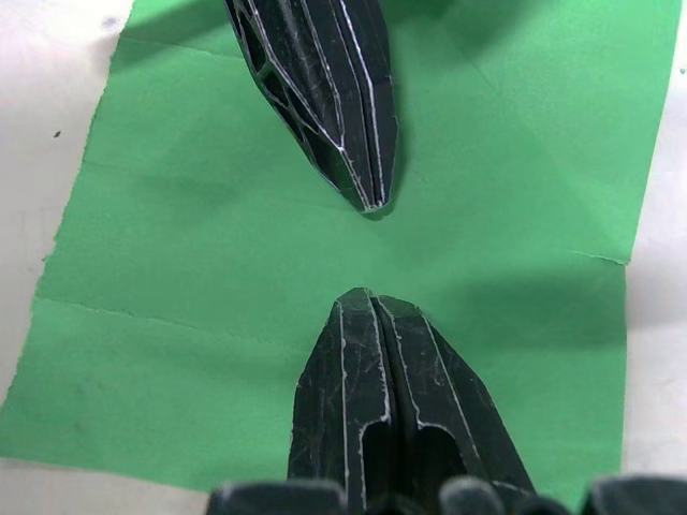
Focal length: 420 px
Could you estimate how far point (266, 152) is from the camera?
113 millimetres
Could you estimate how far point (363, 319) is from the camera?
78 millimetres
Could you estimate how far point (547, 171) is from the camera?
113 millimetres
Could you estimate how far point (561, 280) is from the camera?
107 millimetres
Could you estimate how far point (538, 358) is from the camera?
103 millimetres
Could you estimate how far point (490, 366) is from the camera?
102 millimetres
